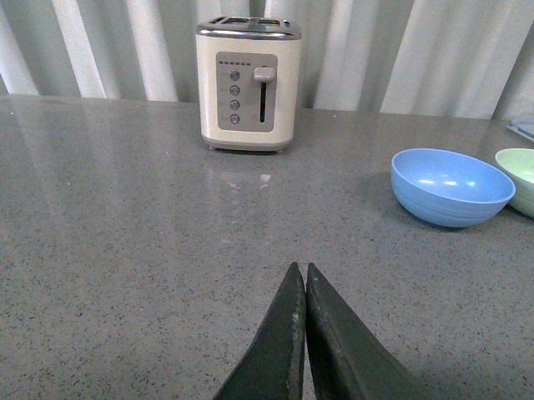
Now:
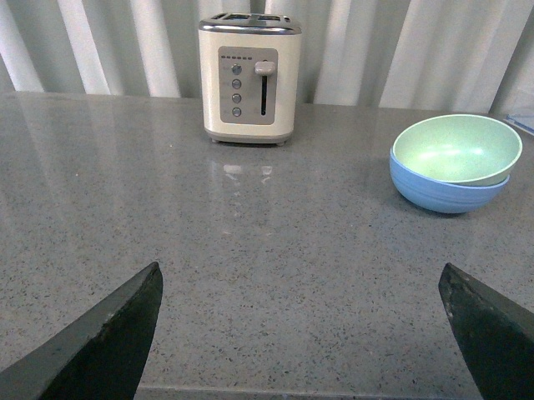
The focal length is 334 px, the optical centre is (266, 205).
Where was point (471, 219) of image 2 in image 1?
[477, 233]
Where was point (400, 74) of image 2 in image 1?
[402, 79]
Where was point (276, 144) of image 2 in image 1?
[275, 152]
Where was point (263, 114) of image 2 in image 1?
[261, 121]
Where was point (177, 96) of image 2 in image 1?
[174, 100]
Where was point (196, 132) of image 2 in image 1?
[193, 139]
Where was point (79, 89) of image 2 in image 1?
[75, 92]
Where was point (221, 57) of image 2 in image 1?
[219, 62]
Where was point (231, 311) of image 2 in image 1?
[227, 334]
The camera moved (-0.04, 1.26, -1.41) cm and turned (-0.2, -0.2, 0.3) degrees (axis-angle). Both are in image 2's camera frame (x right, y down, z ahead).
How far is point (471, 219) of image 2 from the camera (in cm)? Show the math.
Match in image 1: (477, 233)
Lens distortion: small
Without the rotation = (477, 233) rotated by (0.2, 0.2, -0.3) degrees = (479, 231)
Parallax in y = 231 - 219 = 12 px
Pixels from centre = 231 - 205 = 26 px
Depth = (focal length · move down - pixels from centre · move ahead) / parallax = (334 · 1.26 - 26 · (-1.41)) / 12 = (420.84 - (-36.66)) / 12 = 457.5 / 12 = 38.1 cm
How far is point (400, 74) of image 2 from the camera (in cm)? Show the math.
Match in image 1: (402, 79)
Lens distortion: small
Without the rotation = (402, 79) rotated by (0.2, 0.2, -0.3) degrees = (403, 77)
Parallax in x = 403 - 400 = 3 px, too small to triangulate
Depth ≈ 74.3 cm
